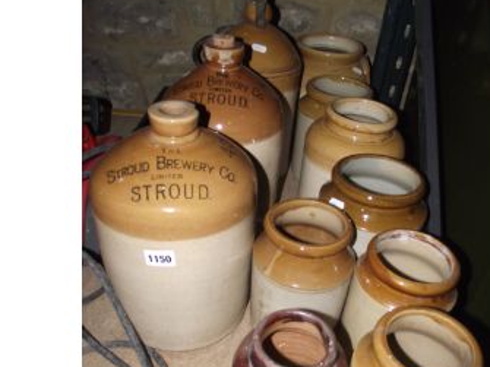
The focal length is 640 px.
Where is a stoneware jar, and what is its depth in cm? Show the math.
Pixel: (177, 227)
Endpoints: (166, 101), (186, 347)
Span in pixels = √((186 − 166)² + (347 − 101)²) = 247 px
True span ≈ 27.9 cm
Distance from the camera = focal length × true span ÷ span in pixels = 640 × 27.9 ÷ 247 = 72.3 cm
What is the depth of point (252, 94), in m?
0.87
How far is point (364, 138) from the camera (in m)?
0.92
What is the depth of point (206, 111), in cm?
85.0
